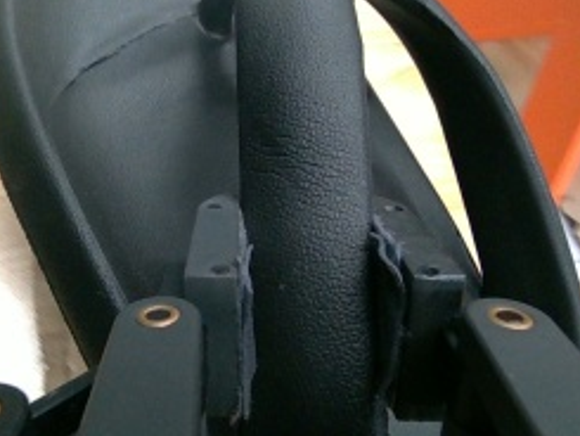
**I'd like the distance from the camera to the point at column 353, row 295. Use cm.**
8.5 cm

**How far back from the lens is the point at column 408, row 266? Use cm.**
7.9 cm

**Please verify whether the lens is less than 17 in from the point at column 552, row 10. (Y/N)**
Y

